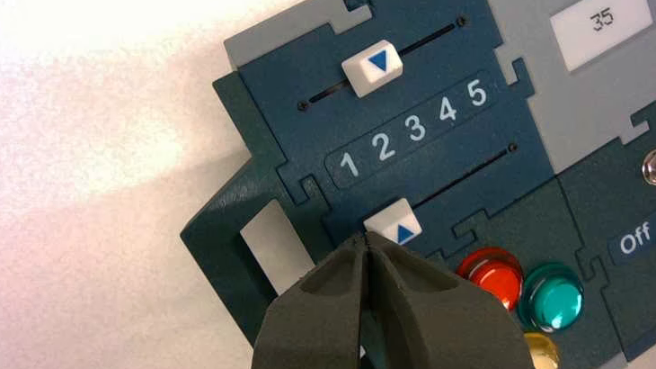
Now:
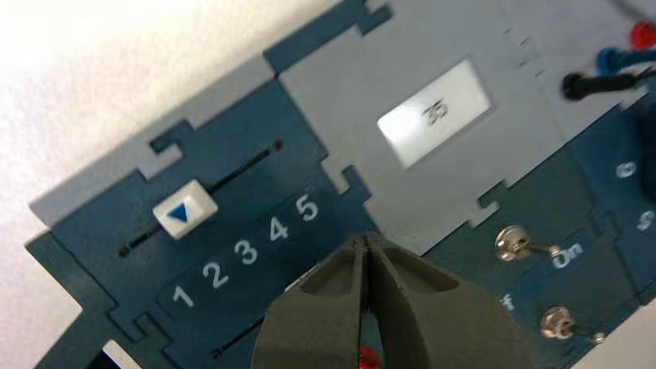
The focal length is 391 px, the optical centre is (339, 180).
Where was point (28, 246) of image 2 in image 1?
[215, 83]
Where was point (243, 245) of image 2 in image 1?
[414, 120]
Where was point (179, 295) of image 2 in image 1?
[346, 162]
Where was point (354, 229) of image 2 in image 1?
[513, 125]
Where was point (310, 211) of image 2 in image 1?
[479, 97]
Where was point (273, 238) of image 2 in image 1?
[442, 117]
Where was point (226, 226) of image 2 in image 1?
[401, 96]
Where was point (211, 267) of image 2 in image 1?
[380, 138]
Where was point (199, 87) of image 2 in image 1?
hidden
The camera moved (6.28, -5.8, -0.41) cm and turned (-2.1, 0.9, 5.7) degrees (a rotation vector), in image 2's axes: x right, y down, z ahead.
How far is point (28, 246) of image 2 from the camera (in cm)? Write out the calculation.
Same point in image 1: (215, 83)
Lens distortion: small
With the camera's turn undone = (215, 83) rotated by (2.1, -0.9, -5.7) degrees = (197, 80)
Parallax in x = 197 - 28 = 169 px
Pixels from centre = 197 - 339 = -142 px
Depth = (focal length · move right - pixels from centre · move ahead) / parallax = (391 · 6.28 - (-142) · (-0.41)) / 169 = (2455.48 - 58.22) / 169 = 2397.26 / 169 = 14.2 cm
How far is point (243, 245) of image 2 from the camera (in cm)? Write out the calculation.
Same point in image 1: (414, 120)
Lens distortion: small
With the camera's turn undone = (414, 120) rotated by (2.1, -0.9, -5.7) degrees = (401, 99)
Parallax in x = 401 - 243 = 158 px
Pixels from centre = 401 - 339 = 62 px
Depth = (focal length · move right - pixels from centre · move ahead) / parallax = (391 · 6.28 - 62 · (-0.41)) / 158 = (2455.48 - (-25.42)) / 158 = 2480.9 / 158 = 15.7 cm
